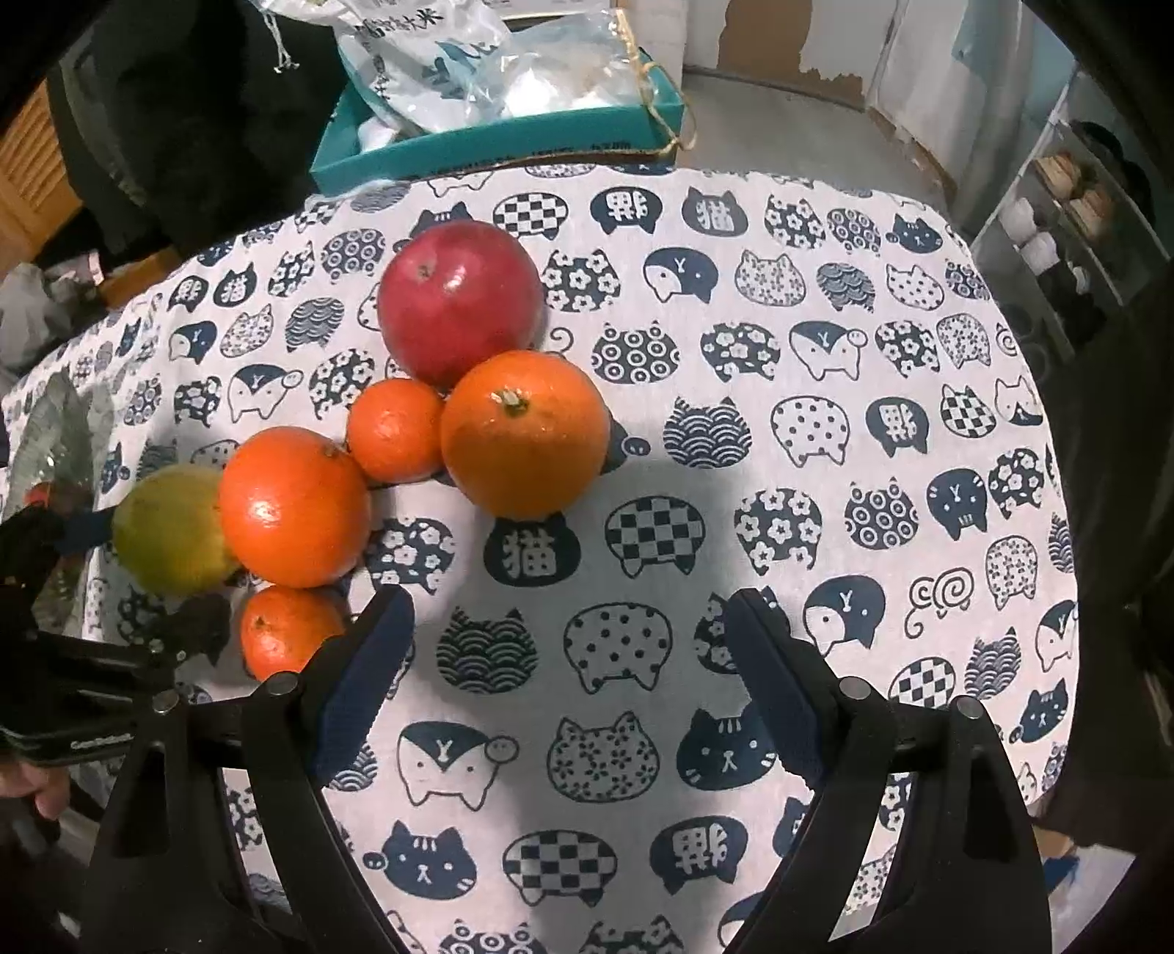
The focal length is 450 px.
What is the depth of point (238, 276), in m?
0.23
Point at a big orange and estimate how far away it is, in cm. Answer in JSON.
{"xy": [295, 501], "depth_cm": 13.4}
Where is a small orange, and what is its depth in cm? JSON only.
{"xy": [393, 425], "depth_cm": 16.1}
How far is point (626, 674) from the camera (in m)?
0.16
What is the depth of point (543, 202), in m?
0.22
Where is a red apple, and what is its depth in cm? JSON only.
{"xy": [462, 296], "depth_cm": 15.6}
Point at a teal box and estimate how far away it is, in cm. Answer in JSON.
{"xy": [601, 130], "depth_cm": 31.5}
